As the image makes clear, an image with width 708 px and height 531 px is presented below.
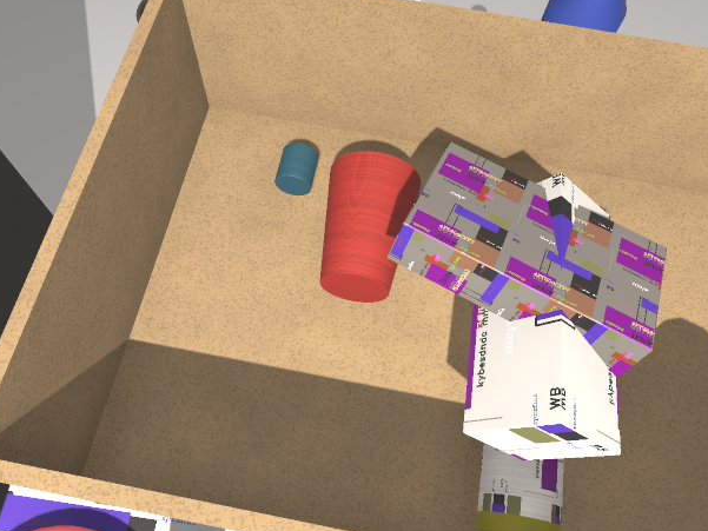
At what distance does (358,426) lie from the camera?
51.4 cm

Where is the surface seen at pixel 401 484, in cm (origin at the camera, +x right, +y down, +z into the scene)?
(3.8, 17.6, 49.7)

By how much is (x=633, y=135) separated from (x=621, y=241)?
176mm

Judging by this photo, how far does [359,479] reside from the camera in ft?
1.628

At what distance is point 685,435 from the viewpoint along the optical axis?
0.525 metres

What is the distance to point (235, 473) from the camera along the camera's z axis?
49.3 centimetres

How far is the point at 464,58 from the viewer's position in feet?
1.706

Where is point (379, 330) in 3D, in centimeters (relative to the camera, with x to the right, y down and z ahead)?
(2.3, 5.8, 55.0)

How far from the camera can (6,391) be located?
0.357 m

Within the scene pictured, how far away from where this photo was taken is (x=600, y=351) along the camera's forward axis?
409 mm

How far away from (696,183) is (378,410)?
1.274 ft

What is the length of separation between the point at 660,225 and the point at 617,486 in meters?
0.257

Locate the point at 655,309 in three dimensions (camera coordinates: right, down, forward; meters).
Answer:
(0.199, 0.029, 0.411)

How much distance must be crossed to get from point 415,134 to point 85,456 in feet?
1.373

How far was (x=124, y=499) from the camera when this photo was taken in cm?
32.7

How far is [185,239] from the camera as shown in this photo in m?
0.577
